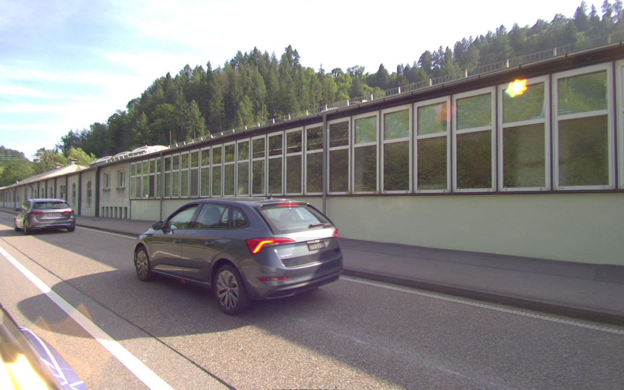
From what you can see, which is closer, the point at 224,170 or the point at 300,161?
the point at 300,161

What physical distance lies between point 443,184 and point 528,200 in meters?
2.24

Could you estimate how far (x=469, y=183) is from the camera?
25.8 feet

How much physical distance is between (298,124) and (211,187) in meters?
5.96

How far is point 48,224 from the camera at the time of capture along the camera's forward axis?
41.4ft

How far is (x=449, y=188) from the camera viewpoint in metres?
8.07

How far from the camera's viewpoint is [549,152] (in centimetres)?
678

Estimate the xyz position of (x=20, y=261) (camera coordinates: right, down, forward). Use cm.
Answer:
(-677, 156, 767)

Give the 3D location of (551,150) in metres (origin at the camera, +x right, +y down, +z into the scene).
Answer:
(5.71, -0.98, 7.59)

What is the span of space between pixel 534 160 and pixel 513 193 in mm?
784

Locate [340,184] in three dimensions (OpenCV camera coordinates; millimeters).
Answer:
(1186, -337, 11668)

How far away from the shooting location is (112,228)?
14.9 m

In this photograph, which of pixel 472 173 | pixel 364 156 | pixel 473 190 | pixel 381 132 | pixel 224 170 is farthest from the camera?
pixel 224 170

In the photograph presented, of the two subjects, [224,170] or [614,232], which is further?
[224,170]

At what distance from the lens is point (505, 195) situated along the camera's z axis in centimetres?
733

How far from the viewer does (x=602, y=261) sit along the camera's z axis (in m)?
6.17

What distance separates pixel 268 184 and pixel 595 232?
958 cm

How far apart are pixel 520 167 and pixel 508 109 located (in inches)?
52.1

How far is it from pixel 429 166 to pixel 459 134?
1.03 metres

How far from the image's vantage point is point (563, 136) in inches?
264

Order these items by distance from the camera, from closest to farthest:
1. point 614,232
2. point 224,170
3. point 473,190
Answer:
point 614,232 → point 473,190 → point 224,170

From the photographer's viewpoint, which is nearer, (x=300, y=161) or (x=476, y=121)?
(x=476, y=121)

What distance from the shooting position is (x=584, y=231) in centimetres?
642
